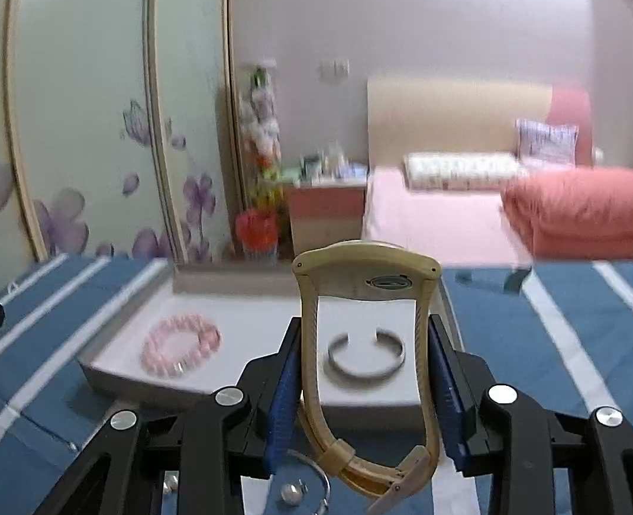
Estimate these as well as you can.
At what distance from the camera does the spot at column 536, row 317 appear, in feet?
about 1.1 feet
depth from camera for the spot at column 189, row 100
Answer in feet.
about 5.7 feet
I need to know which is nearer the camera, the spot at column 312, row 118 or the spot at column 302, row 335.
the spot at column 302, row 335
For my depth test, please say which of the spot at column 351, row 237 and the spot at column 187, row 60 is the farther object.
the spot at column 351, row 237
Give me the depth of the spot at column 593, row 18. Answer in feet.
about 4.9 feet
